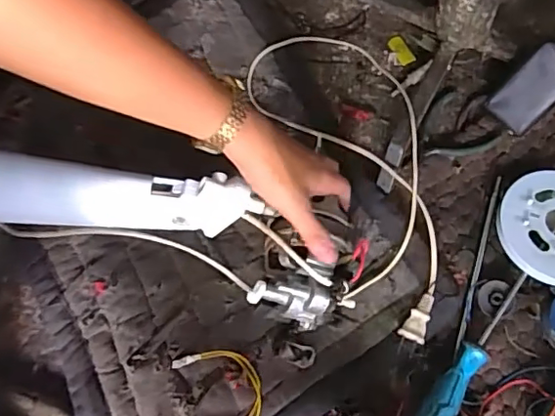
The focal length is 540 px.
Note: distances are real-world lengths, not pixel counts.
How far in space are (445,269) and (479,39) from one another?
23.9 cm

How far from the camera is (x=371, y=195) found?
0.53 m

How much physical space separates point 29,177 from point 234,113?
0.670 ft

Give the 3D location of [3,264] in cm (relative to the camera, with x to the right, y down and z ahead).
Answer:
(-26.7, 5.6, 60.3)

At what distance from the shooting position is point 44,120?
61.7 cm

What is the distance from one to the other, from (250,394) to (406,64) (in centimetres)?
39.7

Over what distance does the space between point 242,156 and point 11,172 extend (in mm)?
206

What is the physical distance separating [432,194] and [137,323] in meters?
0.32

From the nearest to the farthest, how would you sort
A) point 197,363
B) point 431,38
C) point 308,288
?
point 308,288, point 197,363, point 431,38

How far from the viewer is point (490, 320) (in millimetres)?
497

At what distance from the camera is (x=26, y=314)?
1.906 ft

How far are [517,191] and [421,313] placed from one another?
0.515ft

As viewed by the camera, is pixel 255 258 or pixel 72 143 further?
pixel 72 143

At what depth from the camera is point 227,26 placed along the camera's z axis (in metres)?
0.65

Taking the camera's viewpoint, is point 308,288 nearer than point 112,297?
Yes

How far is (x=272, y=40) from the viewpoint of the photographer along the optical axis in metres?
0.65

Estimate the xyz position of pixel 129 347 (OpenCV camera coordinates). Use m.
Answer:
(-0.132, 0.128, 0.534)

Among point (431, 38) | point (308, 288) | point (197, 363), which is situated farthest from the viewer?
point (431, 38)

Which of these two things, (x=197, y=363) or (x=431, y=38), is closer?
(x=197, y=363)

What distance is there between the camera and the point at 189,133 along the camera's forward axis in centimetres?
40.1

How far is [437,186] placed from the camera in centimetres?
55.8

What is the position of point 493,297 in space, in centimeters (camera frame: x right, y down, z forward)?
(20.6, 8.5, 49.2)

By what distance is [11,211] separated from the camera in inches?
20.20
